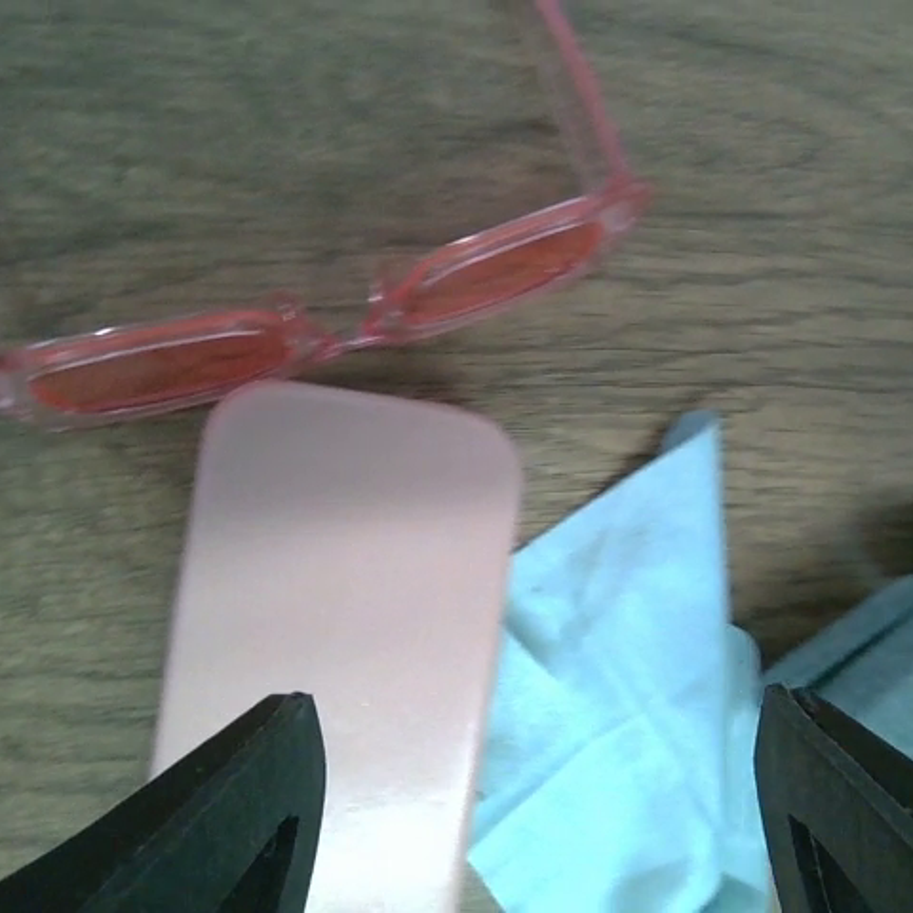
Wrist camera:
need to line up on the light blue cloth located at (615, 788), how much each way
Use inches. Round it. Leave out the unit. Positive means right and up.
1, -4

whats the distance gripper tips -> the pink case located at (349, 541)
Use inches. Round it. Leave out the unit.
3

How far off is the light blue cloth located at (615, 788) from whoever took this picture, in inches? Round it. Leave out the unit.
8

